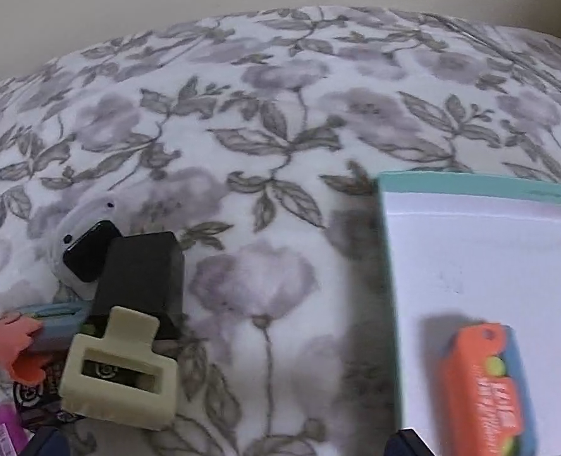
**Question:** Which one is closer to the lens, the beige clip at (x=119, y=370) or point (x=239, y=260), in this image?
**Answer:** the beige clip at (x=119, y=370)

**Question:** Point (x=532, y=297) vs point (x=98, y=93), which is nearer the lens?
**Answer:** point (x=532, y=297)

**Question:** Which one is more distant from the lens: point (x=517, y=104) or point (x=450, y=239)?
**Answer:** point (x=517, y=104)

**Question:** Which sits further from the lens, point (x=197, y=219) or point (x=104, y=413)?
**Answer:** point (x=197, y=219)

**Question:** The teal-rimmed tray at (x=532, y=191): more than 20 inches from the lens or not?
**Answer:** nope

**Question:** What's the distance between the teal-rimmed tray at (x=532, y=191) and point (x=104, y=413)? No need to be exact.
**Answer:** 10 inches

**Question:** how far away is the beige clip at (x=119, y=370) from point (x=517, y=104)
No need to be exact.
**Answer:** 14 inches

